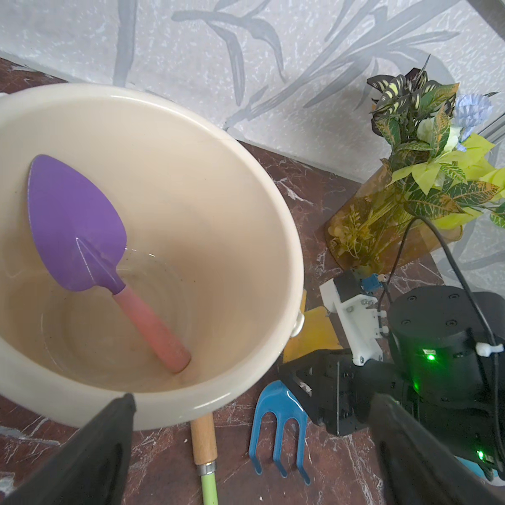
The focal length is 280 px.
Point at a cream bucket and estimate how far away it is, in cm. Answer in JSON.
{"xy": [110, 94], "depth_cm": 20.4}
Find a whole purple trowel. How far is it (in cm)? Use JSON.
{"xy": [78, 227], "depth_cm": 22.3}
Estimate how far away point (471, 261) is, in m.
0.723
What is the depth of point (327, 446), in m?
0.355
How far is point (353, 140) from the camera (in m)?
0.668
